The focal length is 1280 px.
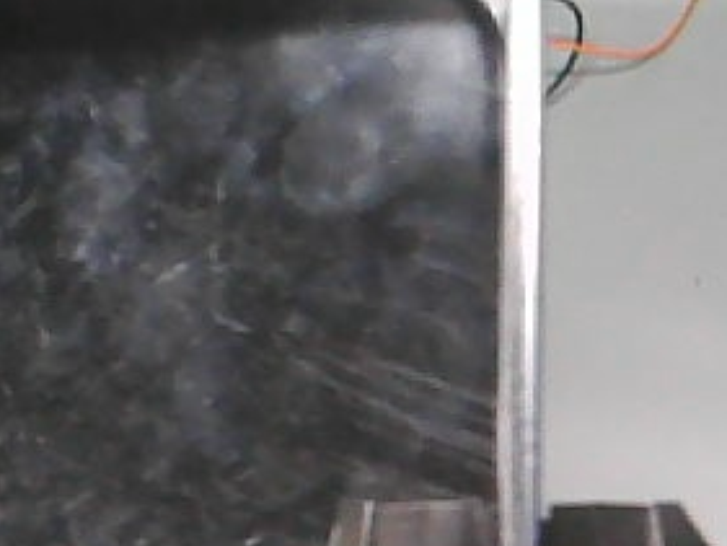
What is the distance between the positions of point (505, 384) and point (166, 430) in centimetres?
6.2

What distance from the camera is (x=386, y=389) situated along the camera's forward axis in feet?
0.552

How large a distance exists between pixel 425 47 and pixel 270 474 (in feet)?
0.206

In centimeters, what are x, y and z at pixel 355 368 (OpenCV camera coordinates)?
(-0.1, 1.3, 16.8)

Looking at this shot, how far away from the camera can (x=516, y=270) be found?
14.5 cm

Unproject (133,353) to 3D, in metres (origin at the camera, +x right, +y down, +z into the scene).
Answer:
(-0.031, 0.011, 0.180)

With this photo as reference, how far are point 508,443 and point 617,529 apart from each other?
1.8 centimetres

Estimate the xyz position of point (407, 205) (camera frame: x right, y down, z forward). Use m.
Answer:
(0.006, -0.009, 0.172)

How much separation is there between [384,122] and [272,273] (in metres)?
0.025

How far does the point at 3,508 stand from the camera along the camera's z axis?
0.193m

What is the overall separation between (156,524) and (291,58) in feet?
0.215

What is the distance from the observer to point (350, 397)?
168 mm

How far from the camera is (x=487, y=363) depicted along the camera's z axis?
0.178 m

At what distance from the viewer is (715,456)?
44.36 inches

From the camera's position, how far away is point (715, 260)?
128.0 centimetres

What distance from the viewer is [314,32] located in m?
0.172

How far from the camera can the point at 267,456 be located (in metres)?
0.173
